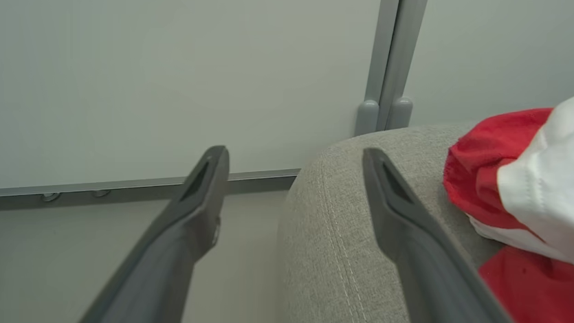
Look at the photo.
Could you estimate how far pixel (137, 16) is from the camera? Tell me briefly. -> About 0.474 meters from the camera.
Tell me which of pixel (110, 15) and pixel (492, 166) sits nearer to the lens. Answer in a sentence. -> Pixel (492, 166) is nearer.
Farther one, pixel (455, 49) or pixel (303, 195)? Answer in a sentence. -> It's pixel (455, 49).
